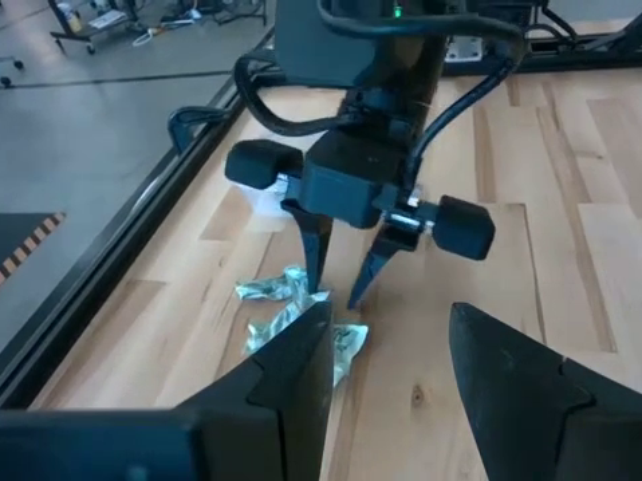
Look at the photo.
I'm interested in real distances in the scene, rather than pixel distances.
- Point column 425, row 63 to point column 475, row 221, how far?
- ~4.0in
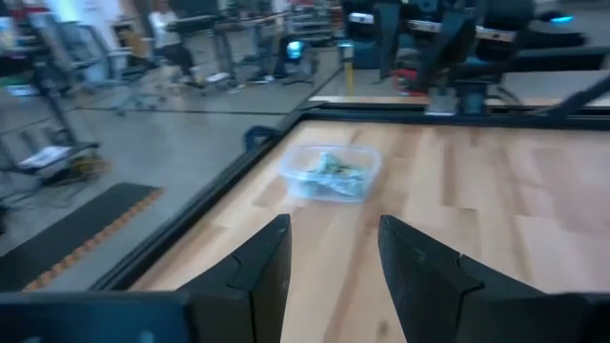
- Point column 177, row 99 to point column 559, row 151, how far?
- ~174.4in
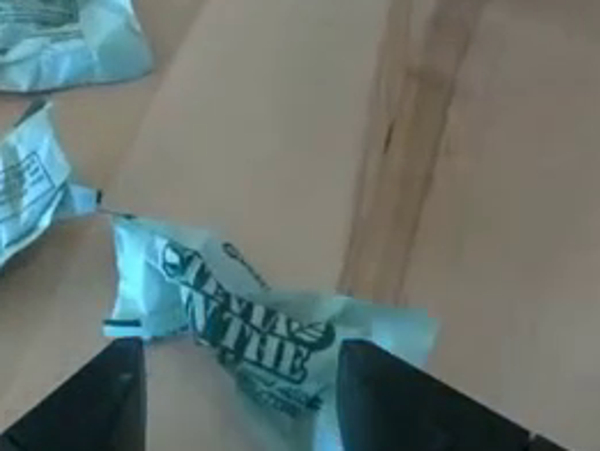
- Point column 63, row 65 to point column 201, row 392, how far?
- ~2.6in
